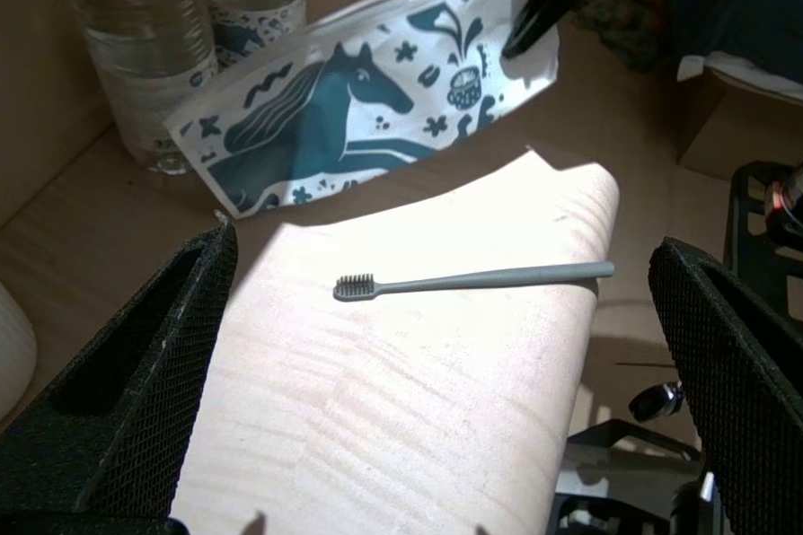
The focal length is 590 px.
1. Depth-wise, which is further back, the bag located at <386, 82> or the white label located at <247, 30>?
The white label
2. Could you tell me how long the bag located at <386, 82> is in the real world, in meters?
About 0.199 meters
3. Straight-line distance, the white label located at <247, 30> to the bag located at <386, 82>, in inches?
About 4.9 inches
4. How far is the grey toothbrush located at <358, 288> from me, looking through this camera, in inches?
About 13.9 inches
